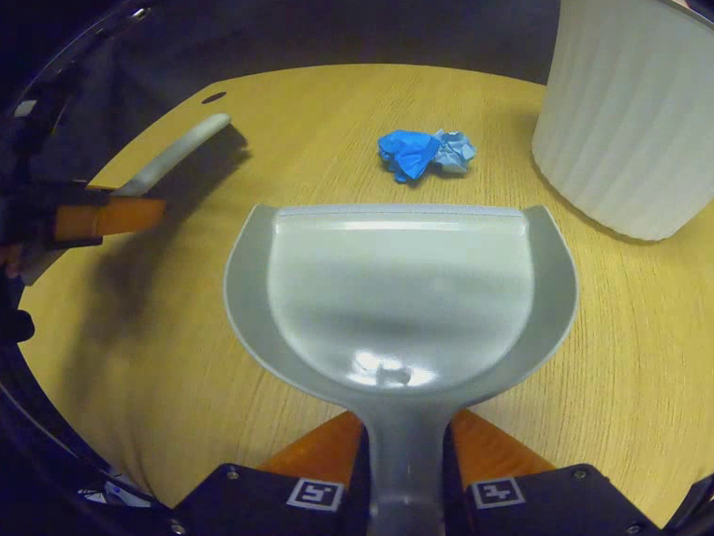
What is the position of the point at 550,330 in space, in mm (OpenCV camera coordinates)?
(96, 36, 125)

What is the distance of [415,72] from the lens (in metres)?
0.380

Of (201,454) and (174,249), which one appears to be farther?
(174,249)

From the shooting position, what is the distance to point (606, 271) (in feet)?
0.540

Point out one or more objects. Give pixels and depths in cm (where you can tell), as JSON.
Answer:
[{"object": "broom", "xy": [177, 154], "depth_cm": 20.5}, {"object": "grey dustpan", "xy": [401, 290], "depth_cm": 17.1}, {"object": "blue trash", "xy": [426, 154], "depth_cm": 21.5}, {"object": "bin", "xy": [650, 111]}]

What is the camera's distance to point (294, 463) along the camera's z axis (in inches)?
3.33

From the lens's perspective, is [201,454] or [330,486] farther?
[201,454]

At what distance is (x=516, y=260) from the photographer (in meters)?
0.165

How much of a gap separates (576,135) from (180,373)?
34.3 cm

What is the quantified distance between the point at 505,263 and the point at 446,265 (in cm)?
3.7

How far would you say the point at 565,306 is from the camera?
0.125m

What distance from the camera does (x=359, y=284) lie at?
0.580 ft

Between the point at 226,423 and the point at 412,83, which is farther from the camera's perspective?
the point at 412,83

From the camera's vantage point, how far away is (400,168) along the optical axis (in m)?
0.225

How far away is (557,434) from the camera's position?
115mm

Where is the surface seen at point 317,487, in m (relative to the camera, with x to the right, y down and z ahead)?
(-0.015, 0.072, 0.065)

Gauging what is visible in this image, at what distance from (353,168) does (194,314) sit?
187mm

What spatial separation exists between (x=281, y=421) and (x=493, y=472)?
0.396 ft
